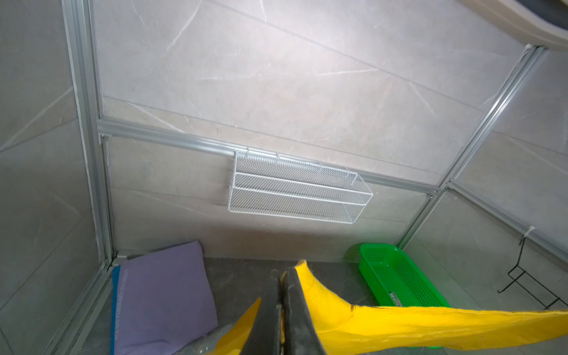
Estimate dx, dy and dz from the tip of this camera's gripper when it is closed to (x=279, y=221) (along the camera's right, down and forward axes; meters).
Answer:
(-0.017, 0.134, 0.664)

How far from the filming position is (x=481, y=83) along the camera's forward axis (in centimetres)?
63.6

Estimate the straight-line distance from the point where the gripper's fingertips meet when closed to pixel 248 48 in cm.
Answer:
49.5

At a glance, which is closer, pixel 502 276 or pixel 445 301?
pixel 502 276

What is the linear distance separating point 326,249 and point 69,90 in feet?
3.082

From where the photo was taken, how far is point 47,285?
44.3 centimetres

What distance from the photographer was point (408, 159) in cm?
73.6

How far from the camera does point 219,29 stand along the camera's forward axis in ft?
1.438

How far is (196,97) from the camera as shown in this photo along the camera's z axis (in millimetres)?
496

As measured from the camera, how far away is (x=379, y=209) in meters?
0.840

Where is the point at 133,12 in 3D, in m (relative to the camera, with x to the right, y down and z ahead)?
(-0.302, -0.296, 0.400)

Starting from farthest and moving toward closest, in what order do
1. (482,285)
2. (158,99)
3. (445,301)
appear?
(445,301) → (482,285) → (158,99)

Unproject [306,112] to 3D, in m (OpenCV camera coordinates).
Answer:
(0.066, -0.154, 0.571)

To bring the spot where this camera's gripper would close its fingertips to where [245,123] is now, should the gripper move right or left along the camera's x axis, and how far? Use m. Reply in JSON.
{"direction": "left", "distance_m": 0.107}

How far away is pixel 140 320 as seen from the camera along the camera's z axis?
1.621ft

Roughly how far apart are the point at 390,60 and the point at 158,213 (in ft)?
2.666

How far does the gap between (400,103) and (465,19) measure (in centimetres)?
23.9

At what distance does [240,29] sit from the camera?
17.56 inches

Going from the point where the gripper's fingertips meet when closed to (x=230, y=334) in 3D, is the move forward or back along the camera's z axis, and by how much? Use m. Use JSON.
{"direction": "forward", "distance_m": 0.037}

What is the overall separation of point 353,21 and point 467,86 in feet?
1.487

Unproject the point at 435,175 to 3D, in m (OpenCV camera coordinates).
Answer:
(0.614, 0.023, 0.804)

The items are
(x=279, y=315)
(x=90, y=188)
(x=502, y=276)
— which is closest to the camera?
(x=279, y=315)

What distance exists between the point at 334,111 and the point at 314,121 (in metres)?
0.063

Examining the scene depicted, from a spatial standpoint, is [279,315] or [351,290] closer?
[279,315]

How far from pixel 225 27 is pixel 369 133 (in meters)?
0.494

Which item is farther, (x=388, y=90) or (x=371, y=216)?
(x=371, y=216)

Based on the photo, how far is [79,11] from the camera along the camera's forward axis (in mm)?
384
